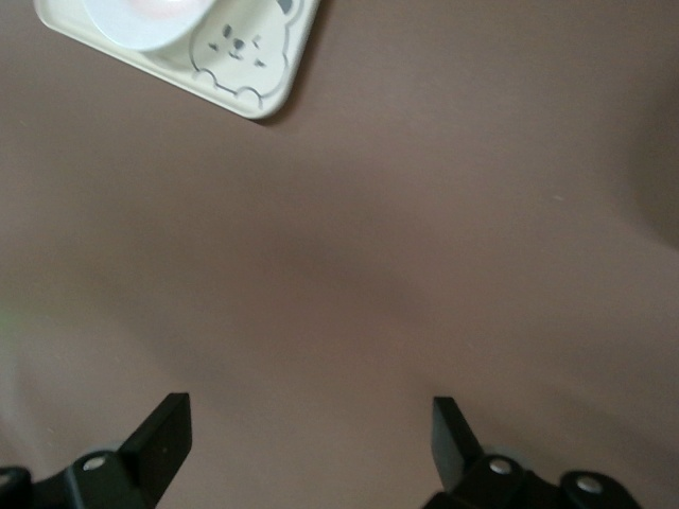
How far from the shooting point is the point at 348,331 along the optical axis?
0.336 meters

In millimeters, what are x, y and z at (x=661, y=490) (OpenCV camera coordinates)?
(191, 141, 245)

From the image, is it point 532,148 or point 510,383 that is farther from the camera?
point 510,383

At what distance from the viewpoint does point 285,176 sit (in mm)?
349

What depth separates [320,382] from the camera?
1.160 feet

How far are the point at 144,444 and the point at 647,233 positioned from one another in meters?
0.270

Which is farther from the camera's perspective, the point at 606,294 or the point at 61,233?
the point at 61,233

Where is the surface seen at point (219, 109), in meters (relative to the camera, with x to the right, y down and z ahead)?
(-0.113, -0.135, 0.376)

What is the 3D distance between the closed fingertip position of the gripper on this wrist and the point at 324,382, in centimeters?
19.4

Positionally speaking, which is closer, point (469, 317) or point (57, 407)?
point (469, 317)

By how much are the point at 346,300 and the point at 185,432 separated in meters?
0.200

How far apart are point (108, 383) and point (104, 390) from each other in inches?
0.59

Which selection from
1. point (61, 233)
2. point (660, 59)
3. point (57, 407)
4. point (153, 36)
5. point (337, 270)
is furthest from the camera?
point (57, 407)

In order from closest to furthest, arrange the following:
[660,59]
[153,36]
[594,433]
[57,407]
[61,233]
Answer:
[660,59] < [594,433] < [153,36] < [61,233] < [57,407]

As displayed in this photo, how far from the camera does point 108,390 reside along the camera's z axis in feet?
1.654

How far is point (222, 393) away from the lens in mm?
411

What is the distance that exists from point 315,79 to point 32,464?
70.6 centimetres

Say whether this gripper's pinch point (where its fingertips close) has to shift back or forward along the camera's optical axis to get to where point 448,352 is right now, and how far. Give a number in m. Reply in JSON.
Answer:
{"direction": "forward", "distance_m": 0.135}

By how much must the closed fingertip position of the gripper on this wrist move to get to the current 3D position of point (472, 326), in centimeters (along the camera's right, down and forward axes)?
(10.2, -1.1, 12.4)

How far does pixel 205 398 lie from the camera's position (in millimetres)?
424

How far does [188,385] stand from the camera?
0.434 metres

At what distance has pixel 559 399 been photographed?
266mm

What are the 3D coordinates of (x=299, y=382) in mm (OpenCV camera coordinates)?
(-38, 112, 364)

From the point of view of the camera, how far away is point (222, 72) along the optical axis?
0.364 metres

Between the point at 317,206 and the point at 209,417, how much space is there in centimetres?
25.5

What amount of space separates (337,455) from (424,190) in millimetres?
236

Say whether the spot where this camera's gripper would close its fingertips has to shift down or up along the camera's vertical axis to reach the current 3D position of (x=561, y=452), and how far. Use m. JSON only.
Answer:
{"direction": "down", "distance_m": 0.070}
